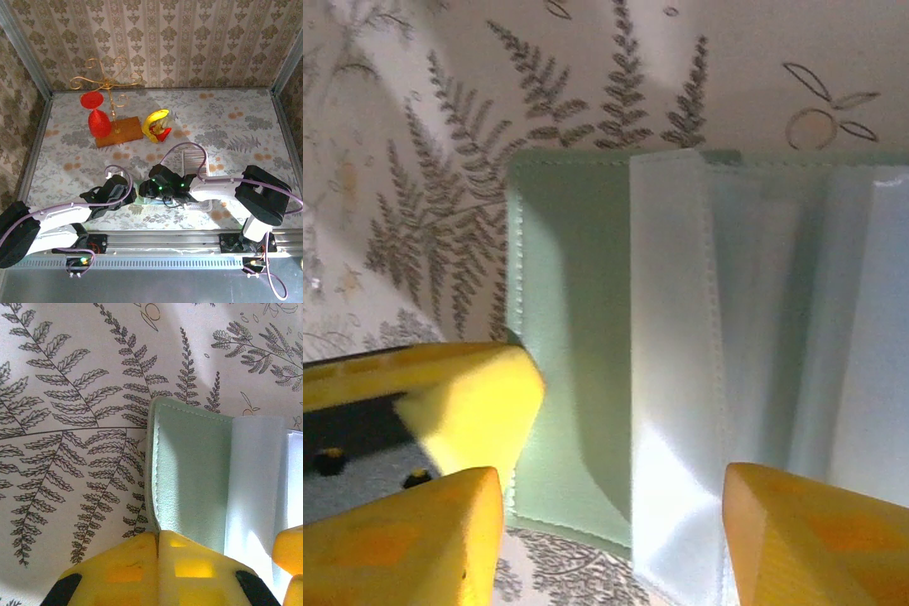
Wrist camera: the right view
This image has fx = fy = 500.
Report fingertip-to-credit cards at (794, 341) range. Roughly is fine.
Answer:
45 millimeters
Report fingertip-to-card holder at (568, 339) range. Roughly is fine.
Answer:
47 millimeters
